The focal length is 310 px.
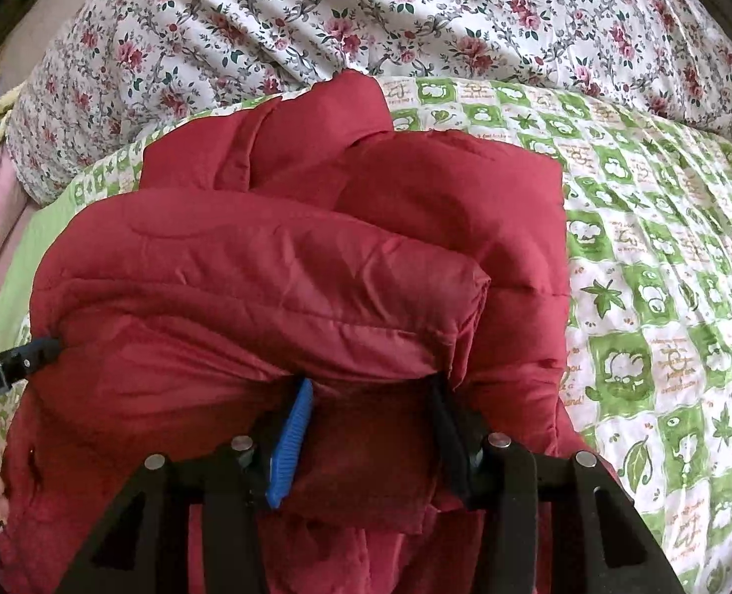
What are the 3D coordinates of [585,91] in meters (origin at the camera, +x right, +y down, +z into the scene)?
(0.260, -0.248, 0.230)

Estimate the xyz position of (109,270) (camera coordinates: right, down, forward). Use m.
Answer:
(-0.132, -0.015, 0.116)

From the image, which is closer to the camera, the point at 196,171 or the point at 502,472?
the point at 502,472

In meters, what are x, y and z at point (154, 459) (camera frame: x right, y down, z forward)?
(-0.057, 0.043, 0.059)

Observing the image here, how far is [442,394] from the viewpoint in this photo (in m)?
0.095

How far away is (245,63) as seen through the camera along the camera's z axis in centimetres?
25.8

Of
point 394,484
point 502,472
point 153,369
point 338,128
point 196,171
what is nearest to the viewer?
point 502,472

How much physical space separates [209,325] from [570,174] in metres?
0.266

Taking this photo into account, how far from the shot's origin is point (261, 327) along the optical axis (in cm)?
10.7

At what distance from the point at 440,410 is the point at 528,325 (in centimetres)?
4.4

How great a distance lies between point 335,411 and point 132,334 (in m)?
0.103

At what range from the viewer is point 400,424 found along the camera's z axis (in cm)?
10.0

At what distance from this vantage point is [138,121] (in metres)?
0.290

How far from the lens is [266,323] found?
4.22 inches

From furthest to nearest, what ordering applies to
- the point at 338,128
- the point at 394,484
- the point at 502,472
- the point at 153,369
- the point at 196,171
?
the point at 196,171
the point at 338,128
the point at 153,369
the point at 394,484
the point at 502,472

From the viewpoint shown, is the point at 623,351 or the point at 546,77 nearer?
the point at 623,351

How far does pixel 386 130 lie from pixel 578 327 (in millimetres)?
200

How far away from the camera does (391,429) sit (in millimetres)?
99

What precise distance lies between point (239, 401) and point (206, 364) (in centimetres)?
2.1

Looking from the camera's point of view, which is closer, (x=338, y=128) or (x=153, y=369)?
(x=153, y=369)

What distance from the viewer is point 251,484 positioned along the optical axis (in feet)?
0.199

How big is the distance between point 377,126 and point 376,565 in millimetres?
270

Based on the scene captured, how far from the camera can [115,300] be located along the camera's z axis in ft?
0.381
